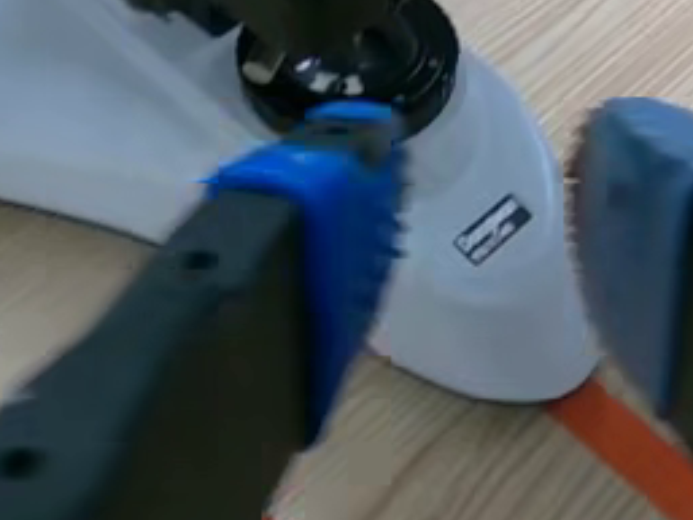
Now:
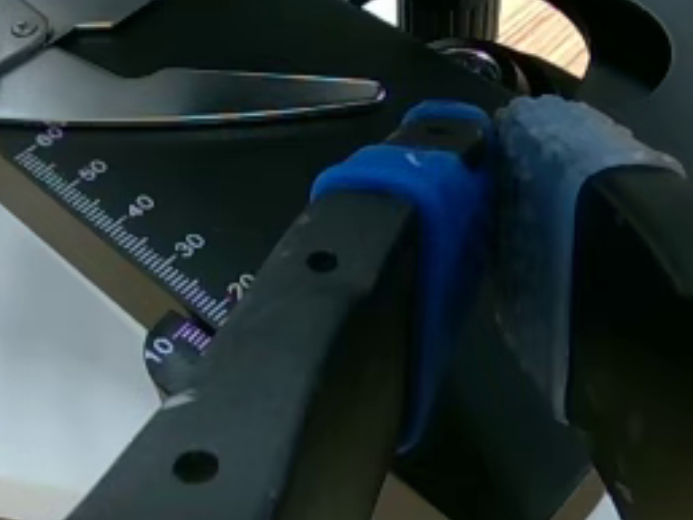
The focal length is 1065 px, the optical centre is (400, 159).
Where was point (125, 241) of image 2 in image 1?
out of view
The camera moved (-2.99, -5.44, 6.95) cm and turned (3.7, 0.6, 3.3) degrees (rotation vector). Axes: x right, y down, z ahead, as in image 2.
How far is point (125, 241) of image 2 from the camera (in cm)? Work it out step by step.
Same point in image 1: out of view, so can't triangulate
Depth ≈ 13.6 cm
